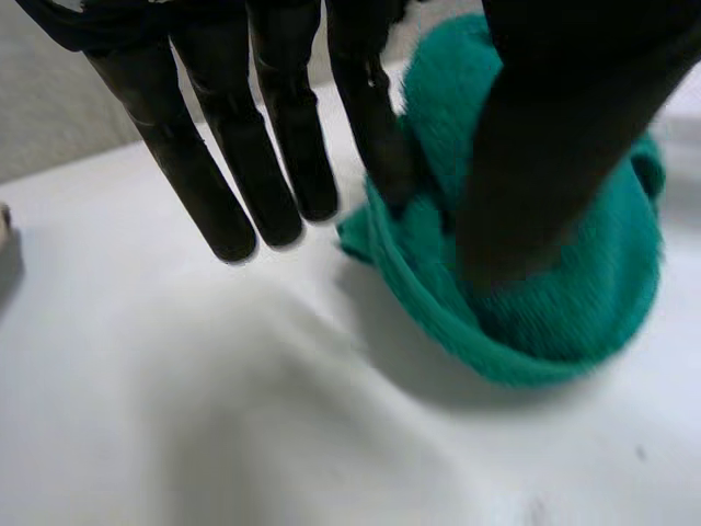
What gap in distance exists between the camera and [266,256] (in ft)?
1.231

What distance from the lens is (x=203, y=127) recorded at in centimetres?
63.3

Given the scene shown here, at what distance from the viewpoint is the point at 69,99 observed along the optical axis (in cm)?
55.7

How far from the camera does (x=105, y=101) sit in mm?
584

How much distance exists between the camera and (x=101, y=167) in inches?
21.68

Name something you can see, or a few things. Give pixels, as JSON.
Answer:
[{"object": "teal cloth", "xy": [592, 297]}]

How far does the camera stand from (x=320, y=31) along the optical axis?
732 mm

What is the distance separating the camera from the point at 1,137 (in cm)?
53.1

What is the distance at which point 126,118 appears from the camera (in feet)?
1.996
